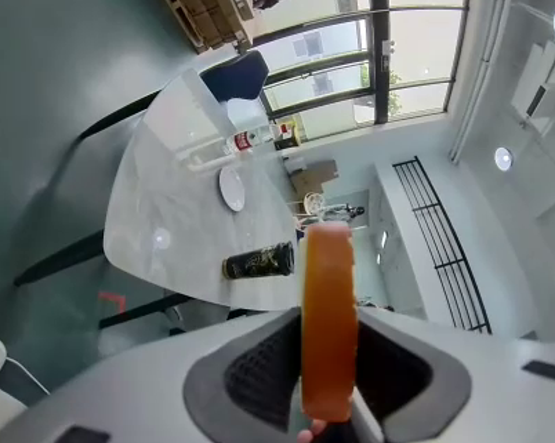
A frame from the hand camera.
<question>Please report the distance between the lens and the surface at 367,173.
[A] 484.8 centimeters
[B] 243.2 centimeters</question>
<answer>A</answer>
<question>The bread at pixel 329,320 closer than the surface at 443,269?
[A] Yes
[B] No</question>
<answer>A</answer>
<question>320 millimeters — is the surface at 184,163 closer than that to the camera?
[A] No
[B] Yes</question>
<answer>A</answer>
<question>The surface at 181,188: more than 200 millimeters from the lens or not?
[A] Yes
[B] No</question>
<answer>A</answer>
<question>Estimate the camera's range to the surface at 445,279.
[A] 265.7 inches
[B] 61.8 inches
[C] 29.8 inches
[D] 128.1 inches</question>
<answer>D</answer>
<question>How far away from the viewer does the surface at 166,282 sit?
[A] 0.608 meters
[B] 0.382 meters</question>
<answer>B</answer>
